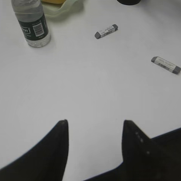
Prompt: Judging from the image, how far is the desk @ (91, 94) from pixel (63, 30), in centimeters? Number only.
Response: 21

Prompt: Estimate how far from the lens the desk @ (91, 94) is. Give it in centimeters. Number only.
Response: 38

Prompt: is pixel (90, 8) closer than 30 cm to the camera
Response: nope

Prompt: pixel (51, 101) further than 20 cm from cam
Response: yep

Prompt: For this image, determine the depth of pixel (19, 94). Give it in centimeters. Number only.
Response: 39

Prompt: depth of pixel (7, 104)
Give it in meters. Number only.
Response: 0.37

